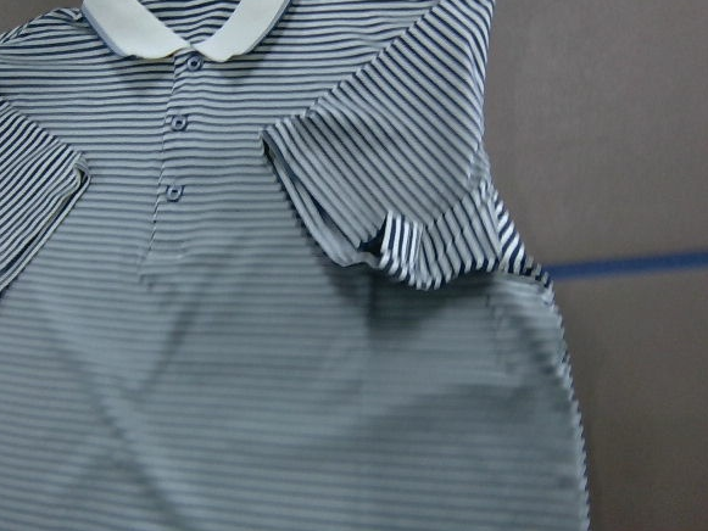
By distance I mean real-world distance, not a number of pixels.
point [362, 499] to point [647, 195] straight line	0.225 m
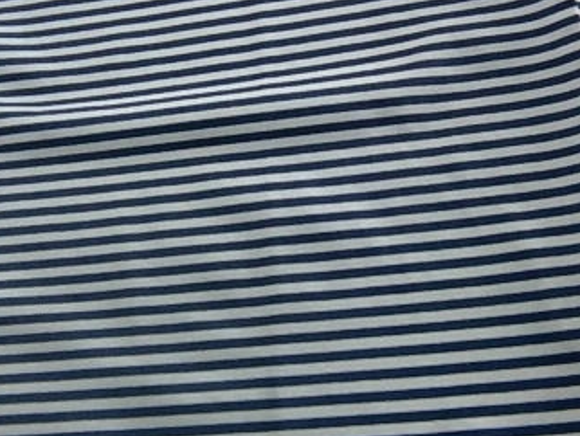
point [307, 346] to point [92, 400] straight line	0.069 m
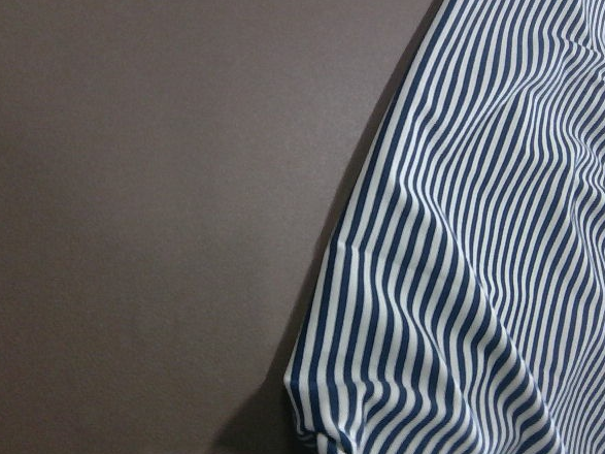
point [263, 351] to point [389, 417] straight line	0.053 m
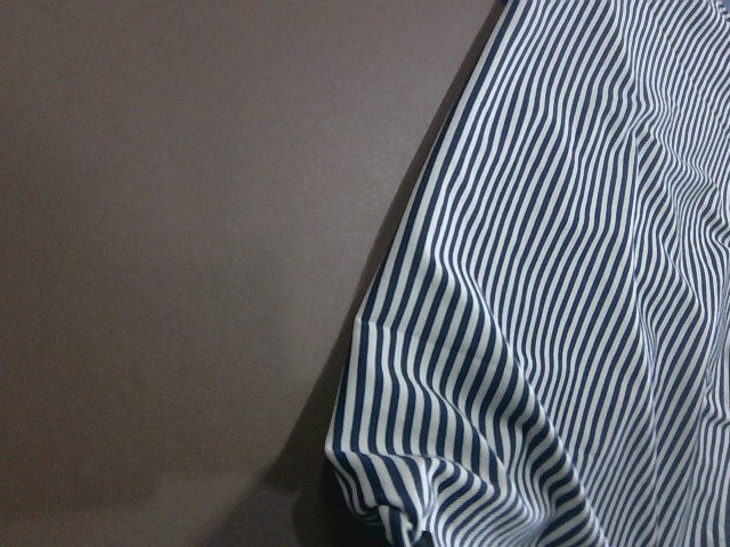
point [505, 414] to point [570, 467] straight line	0.039 m
